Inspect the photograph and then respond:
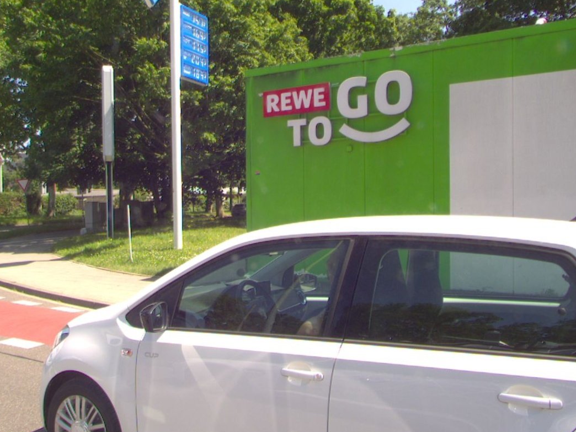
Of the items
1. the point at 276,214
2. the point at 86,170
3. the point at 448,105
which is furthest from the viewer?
the point at 86,170

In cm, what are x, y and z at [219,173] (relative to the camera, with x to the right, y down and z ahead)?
(-392, -233, 3049)

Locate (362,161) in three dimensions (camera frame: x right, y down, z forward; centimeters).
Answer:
(123, -89, 937)

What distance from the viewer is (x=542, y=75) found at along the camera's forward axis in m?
8.21

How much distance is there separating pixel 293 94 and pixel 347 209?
2.22 meters

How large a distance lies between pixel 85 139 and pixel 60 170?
1.59 m

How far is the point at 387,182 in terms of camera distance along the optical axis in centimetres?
920

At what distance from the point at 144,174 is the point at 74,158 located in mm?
5719

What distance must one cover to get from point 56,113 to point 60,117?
0.72ft

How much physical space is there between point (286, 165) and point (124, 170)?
18605mm

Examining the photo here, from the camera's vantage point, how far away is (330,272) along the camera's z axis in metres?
2.76

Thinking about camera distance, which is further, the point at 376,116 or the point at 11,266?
the point at 11,266

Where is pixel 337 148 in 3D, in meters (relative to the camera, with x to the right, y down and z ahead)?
(0.83, -1.13, 9.53)

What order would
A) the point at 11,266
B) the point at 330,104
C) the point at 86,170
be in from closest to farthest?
the point at 330,104 → the point at 11,266 → the point at 86,170

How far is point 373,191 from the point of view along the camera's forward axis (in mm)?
9293

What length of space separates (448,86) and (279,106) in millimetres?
2841

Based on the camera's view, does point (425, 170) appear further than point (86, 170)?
No

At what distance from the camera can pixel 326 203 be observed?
31.6ft

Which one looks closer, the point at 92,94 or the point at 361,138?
the point at 361,138

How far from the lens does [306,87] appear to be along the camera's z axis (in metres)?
9.60

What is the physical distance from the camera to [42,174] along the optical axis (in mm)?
20743

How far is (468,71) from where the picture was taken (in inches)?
340

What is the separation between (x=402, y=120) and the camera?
904cm
